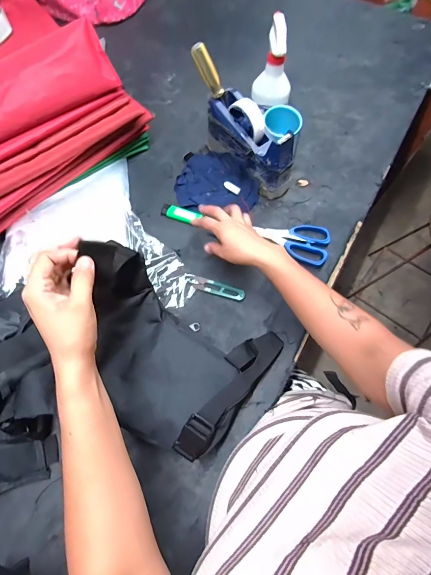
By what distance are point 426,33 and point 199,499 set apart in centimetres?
124.9

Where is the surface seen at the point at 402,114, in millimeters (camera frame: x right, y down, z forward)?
(439, -405, 683)

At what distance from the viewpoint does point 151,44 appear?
2.657 ft

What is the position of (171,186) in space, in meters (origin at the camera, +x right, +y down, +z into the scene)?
(-0.092, -0.212, 0.609)

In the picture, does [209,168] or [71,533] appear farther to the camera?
[209,168]

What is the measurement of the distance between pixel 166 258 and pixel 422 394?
1.352 ft

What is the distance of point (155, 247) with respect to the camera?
1.773 feet

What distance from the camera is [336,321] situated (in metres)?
0.385

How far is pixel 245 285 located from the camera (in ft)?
1.674

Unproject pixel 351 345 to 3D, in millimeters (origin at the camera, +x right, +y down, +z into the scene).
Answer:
(174, 75, 374)

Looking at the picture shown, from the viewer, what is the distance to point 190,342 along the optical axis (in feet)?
1.347

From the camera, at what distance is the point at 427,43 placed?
813mm

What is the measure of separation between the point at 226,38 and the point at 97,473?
3.573 ft

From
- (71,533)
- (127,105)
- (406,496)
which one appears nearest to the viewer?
(406,496)

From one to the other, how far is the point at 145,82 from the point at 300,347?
0.739 metres

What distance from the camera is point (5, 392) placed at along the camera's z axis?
40.4 centimetres

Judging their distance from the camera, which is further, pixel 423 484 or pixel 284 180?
pixel 284 180

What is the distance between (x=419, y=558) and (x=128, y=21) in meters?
1.216

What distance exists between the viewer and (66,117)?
51.1 cm

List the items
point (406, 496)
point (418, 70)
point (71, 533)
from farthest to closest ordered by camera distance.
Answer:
point (418, 70), point (71, 533), point (406, 496)

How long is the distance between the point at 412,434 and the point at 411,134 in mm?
1251

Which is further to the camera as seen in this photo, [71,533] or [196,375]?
[196,375]

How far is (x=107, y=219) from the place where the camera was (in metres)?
0.567
